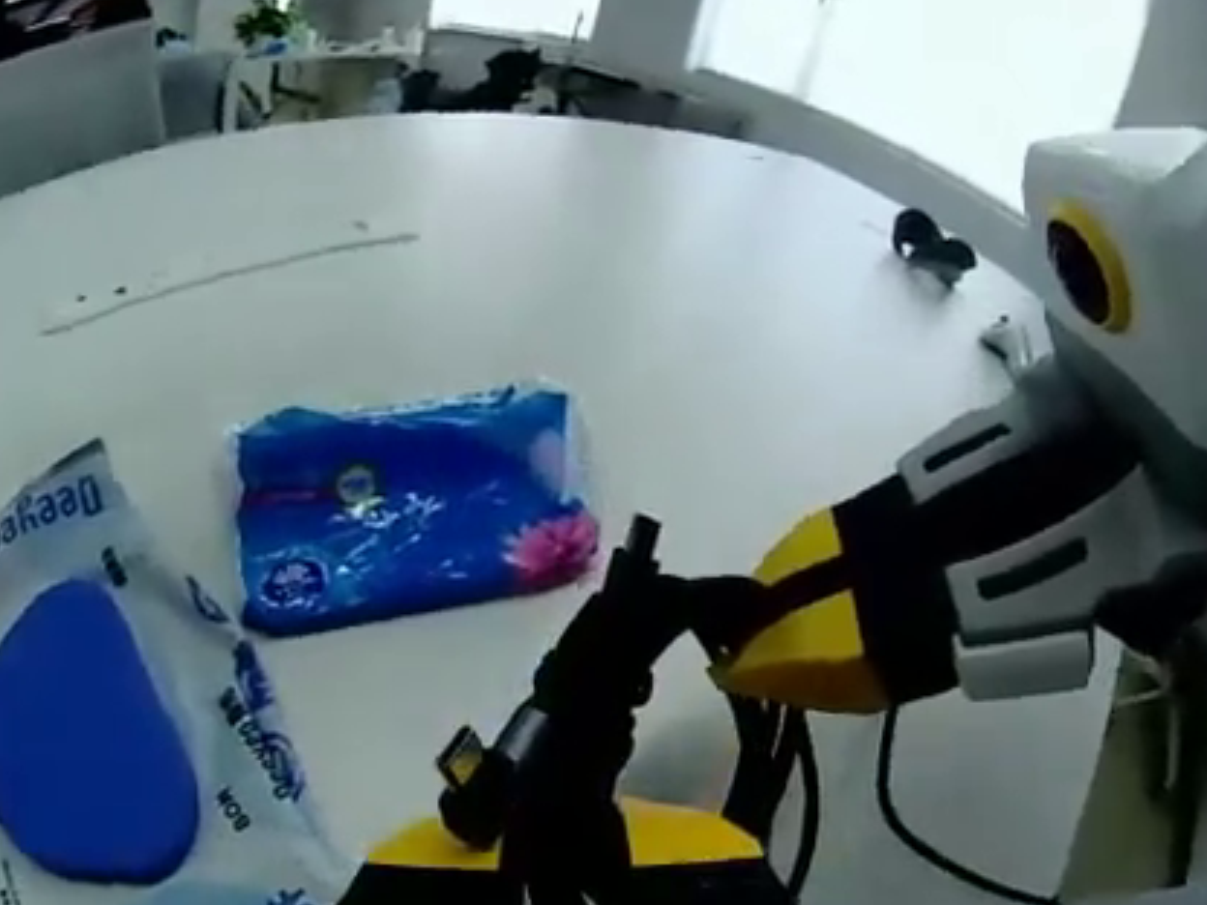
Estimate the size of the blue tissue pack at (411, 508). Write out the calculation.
Real size ≈ 12.8 cm
Opposite edges: (238, 526), (582, 492)
Size in pixels = sqrt((582 - 238)^2 + (526 - 492)^2) = 346 px
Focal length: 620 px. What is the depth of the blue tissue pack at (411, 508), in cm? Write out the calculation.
Distance = focal length * real size / size in pixels = 620 * 12.8 / 346 = 22.9 cm
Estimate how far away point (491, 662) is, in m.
0.199
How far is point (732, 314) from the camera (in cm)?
42.4
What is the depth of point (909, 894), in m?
0.158
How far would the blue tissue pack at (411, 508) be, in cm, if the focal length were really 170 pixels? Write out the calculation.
Distance = focal length * real size / size in pixels = 170 * 12.8 / 346 = 6.3 cm
